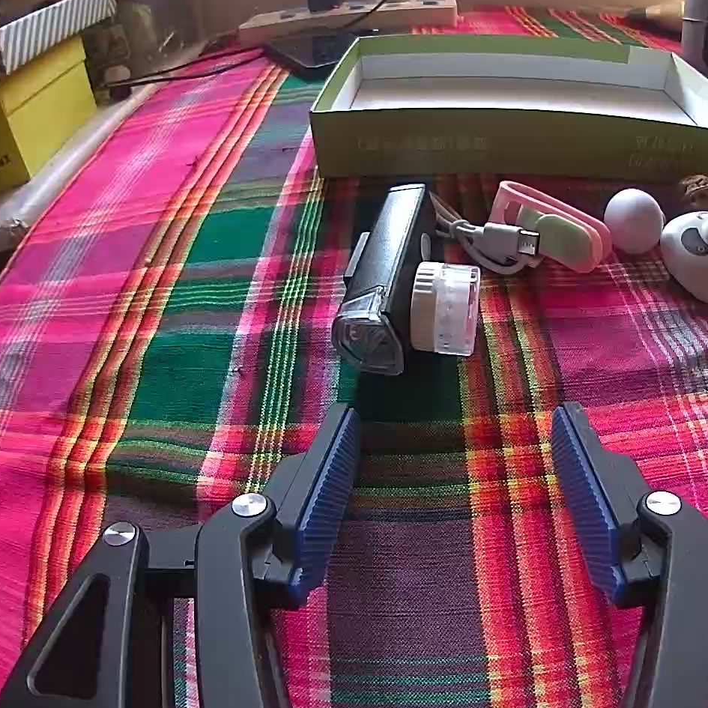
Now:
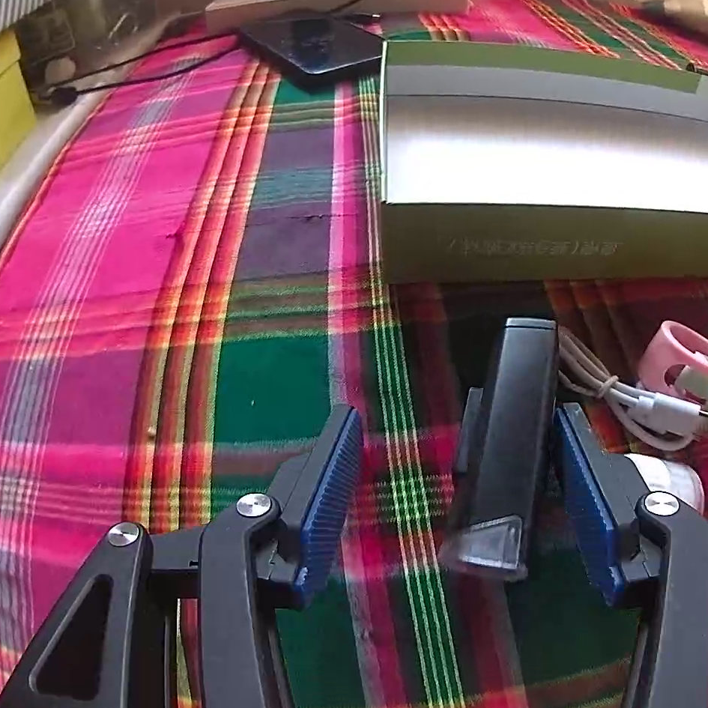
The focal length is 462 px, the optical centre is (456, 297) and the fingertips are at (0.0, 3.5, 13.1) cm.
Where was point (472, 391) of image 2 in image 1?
[364, 233]
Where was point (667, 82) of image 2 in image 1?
[604, 55]
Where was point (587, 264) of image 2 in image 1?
[477, 159]
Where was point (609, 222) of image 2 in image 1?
[494, 121]
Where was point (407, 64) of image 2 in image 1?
[376, 55]
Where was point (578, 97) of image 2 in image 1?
[523, 73]
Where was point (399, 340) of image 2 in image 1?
[321, 207]
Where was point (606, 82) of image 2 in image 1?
[548, 59]
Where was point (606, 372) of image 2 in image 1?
[457, 216]
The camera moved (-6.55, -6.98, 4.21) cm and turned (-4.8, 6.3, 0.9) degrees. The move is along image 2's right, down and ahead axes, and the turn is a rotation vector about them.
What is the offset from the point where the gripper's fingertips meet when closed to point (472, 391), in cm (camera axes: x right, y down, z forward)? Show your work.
In image 1: (364, 233)
Lens distortion: small
Corrected for the turn = (364, 233) rotated by (4.8, -6.3, -0.9) degrees = (307, 192)
Parallax in y = 192 − 391 = -199 px
Pixels from centre = 192 − 297 = -105 px
Depth = (focal length × move down − pixels from centre × move ahead) / parallax = (462 × (-6.98) − (-105) × 4.21) / (-199) = (-3224.76 − (-442.05)) / (-199) = -2782.71 / (-199) = 14.0 cm
Right of the camera = (x − centre x) × depth / focal length = (472 − 456) × 14.0 / 462 = 0.5 cm
Down from the camera = (y − centre y) × depth / focal length = (391 − 297) × 14.0 / 462 = 2.8 cm
Offset = (right, down, depth) − fingertips = (0.5, 2.8, 14.0) − (0.0, 3.5, 13.1) = (0.5, -0.7, 0.9) cm
If I closed now, would that point be between the fingertips? maybe
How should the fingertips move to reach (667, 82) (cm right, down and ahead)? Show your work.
In image 1: (604, 55)
Lens distortion: too large to triangulate
Estimated depth ≈ 25.3 cm
Right of the camera ≈ 13.6 cm
Down from the camera ≈ -13.9 cm
Offset = (right, down, depth) − fingertips = (13.6, -13.9, 25.3) − (0.0, 3.5, 13.1) = (13.6, -17.4, 12.2) cm
If I closed now, would that point be between the fingertips? no
